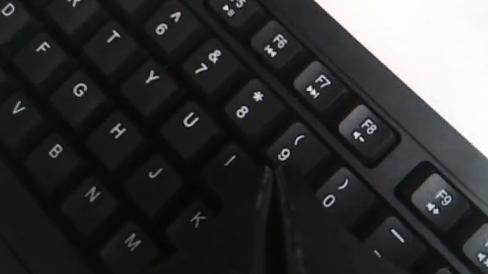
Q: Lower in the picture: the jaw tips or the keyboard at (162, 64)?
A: the jaw tips
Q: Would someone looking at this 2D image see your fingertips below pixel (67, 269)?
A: no
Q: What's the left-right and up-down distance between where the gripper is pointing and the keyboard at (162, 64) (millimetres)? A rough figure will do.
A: left by 35 and up by 36
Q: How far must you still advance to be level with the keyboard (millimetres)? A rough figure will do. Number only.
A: 33
